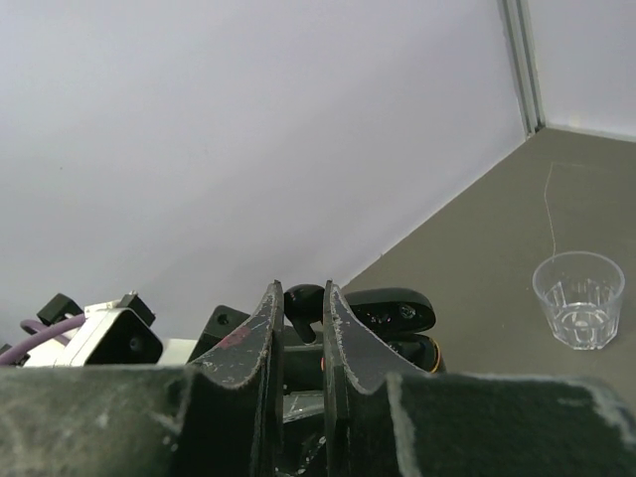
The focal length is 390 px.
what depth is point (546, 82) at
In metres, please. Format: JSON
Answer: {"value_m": 0.746}
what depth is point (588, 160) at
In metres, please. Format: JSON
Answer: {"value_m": 0.658}
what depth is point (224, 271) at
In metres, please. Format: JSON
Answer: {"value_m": 0.670}
